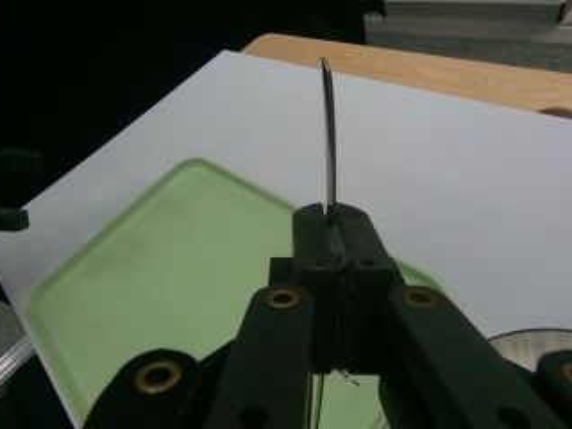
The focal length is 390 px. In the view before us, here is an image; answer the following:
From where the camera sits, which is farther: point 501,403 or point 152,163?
point 152,163

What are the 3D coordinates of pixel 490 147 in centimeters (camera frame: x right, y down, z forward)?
(20.4, -6.7, 38.1)

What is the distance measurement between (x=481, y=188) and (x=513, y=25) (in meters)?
1.56

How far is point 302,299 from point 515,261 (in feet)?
0.96

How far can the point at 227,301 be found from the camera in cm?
36.5

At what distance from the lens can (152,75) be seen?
1.04m

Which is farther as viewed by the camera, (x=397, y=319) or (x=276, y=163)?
(x=276, y=163)

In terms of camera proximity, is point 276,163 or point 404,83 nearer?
point 276,163

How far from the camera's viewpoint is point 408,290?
75mm

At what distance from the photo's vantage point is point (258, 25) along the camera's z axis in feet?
4.09

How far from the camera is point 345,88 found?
519mm

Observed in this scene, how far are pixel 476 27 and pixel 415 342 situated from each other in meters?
1.89

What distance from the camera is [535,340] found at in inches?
9.32

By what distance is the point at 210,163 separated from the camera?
0.49 metres

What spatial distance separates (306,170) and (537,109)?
0.26m

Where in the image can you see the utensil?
(331, 142)

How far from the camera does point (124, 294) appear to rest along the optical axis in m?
0.41

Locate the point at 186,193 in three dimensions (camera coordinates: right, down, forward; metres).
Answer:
(-0.122, -0.025, 0.481)
